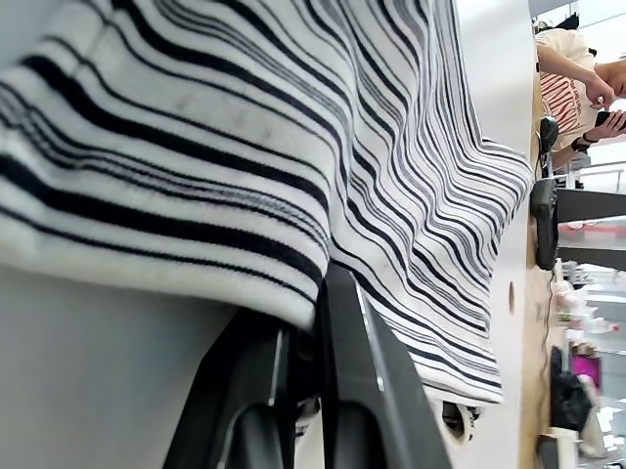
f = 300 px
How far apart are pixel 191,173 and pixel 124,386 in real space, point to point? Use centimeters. 5.3cm
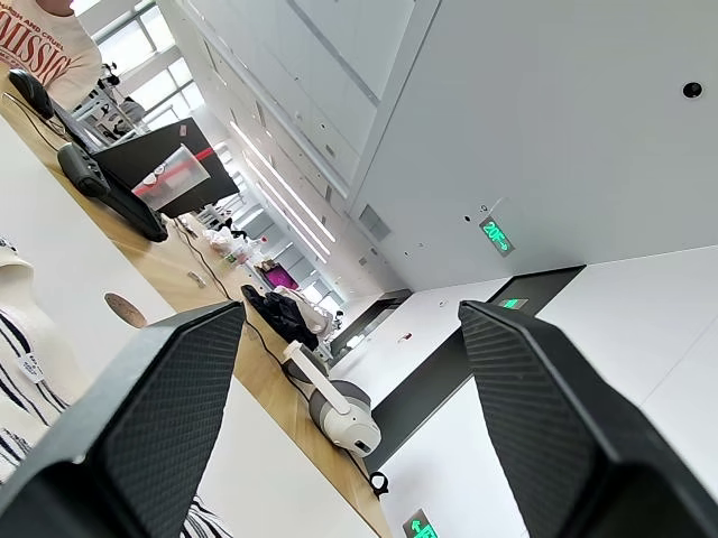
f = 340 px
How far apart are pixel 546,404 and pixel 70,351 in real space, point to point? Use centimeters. 26.7cm
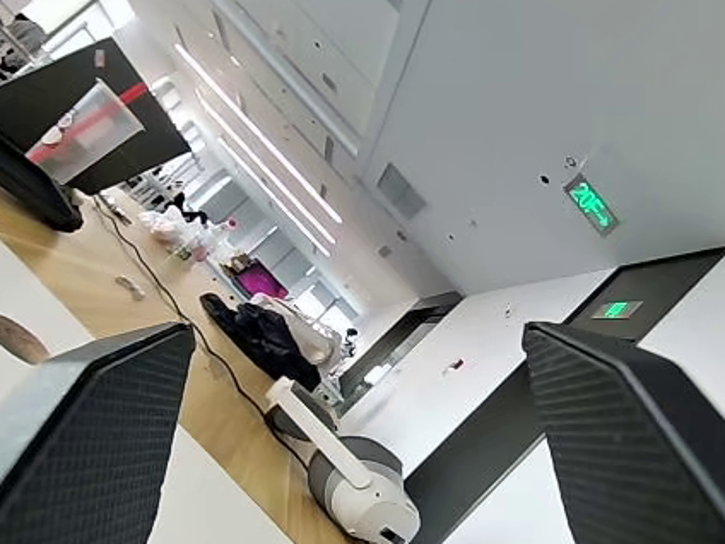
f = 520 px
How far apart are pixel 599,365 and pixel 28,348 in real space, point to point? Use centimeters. 37.5cm
